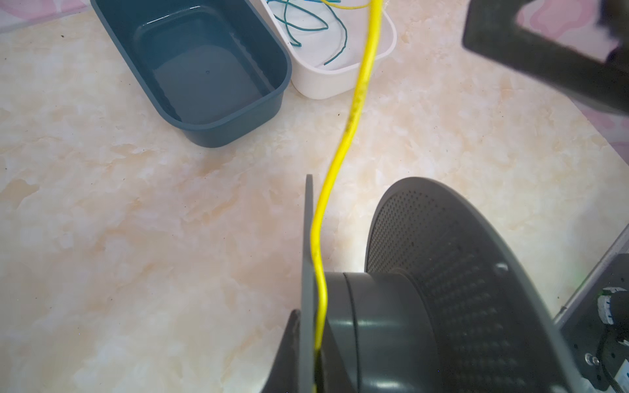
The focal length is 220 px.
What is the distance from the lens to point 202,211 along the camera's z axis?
272 millimetres

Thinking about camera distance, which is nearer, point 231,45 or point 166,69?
point 166,69

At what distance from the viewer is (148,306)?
9.36 inches

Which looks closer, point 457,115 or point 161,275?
point 161,275

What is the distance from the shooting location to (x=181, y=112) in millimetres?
299

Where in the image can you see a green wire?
(345,36)

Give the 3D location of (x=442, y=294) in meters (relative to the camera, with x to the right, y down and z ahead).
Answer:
(0.061, 0.041, 0.099)

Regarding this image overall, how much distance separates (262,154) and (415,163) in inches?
9.08

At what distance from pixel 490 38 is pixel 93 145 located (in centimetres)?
38.5

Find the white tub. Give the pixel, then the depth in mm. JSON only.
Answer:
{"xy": [327, 85], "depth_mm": 302}

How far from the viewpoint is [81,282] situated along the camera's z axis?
0.235 meters

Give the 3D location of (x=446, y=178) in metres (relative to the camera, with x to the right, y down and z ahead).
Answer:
(0.215, -0.026, 0.338)

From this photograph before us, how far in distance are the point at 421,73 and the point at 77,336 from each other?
576 mm

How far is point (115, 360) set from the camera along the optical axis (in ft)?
0.726

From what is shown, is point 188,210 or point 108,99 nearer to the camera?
point 188,210

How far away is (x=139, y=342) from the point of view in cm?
22.8

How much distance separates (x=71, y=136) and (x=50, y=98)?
6.1 centimetres

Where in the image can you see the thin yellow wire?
(354, 112)

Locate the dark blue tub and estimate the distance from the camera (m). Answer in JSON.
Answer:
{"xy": [238, 129], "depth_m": 0.276}

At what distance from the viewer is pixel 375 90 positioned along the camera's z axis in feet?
1.192

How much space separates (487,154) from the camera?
14.28 inches
